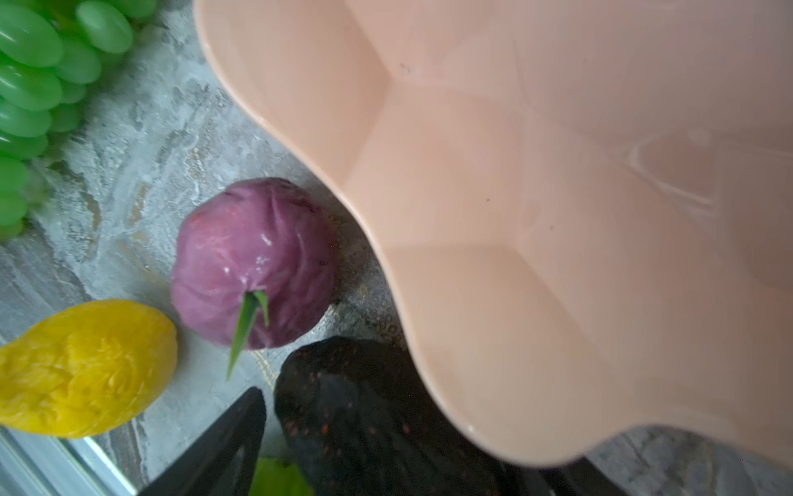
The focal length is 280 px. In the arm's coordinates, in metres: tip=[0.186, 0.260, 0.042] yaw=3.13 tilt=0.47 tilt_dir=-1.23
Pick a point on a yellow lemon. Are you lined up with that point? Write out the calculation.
Yellow lemon: pixel (89, 366)
Spot straight below the gripper: (386, 362)
Error right in the picture ≈ -0.108 m
Error up in the picture ≈ 0.008 m
Picture right, in the arm's axes = (cos(yaw), sin(yaw)) = (cos(3.13), sin(3.13)) = (-1.000, 0.012)
Picture up, in the arm's axes = (-sin(yaw), cos(yaw)) = (-0.012, -1.000)
Move = error right × picture right + error up × picture up = -0.108 × (-1.000, 0.012) + 0.008 × (-0.012, -1.000) = (0.108, -0.009) m
Goal = tip + move = (0.186, 0.260) + (0.108, -0.009) = (0.294, 0.251) m
Length of the move = √(0.108² + (-0.009)²) = 0.108 m
Lined up (within 0.02 m)? 0.108 ≥ 0.02, so no
